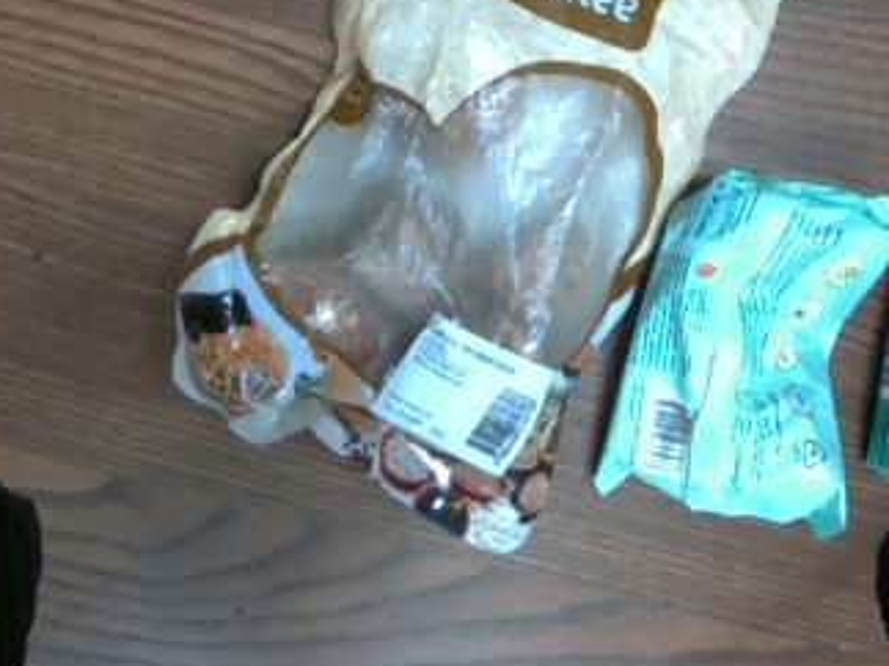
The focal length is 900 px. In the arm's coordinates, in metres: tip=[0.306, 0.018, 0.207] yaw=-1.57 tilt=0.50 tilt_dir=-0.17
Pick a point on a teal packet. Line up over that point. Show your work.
Teal packet: pixel (774, 254)
Where the gripper would land: (391, 345)
Gap right in the image ≈ 0.122 m
Gap up in the image ≈ 0.030 m
Image right, in the arm's axes = (cos(yaw), sin(yaw)) = (cos(-1.57), sin(-1.57)) = (0.001, -1.000)
Image up, in the arm's axes = (-sin(yaw), cos(yaw)) = (1.000, 0.001)
Move = gap right × image right + gap up × image up = 0.122 × (0.001, -1.000) + 0.030 × (1.000, 0.001) = (0.030, -0.122) m
Target = tip + move = (0.306, 0.018) + (0.030, -0.122) = (0.336, -0.104) m
Distance to move = √(0.030² + (-0.122)²) = 0.126 m
Lined up already (within 0.02 m)? 0.126 ≥ 0.02, so no
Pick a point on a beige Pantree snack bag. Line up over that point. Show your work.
Beige Pantree snack bag: pixel (403, 295)
Where the gripper would land: (391, 345)
Gap right in the image ≈ 0.003 m
Gap up in the image ≈ 0.016 m
Image right, in the arm's axes = (cos(yaw), sin(yaw)) = (cos(-1.57), sin(-1.57)) = (0.001, -1.000)
Image up, in the arm's axes = (-sin(yaw), cos(yaw)) = (1.000, 0.001)
Move = gap right × image right + gap up × image up = 0.003 × (0.001, -1.000) + 0.016 × (1.000, 0.001) = (0.016, -0.003) m
Target = tip + move = (0.306, 0.018) + (0.016, -0.003) = (0.322, 0.015) m
Distance to move = √(0.016² + (-0.003)²) = 0.016 m
Lined up already (within 0.02 m)? 0.016 < 0.02, so yes
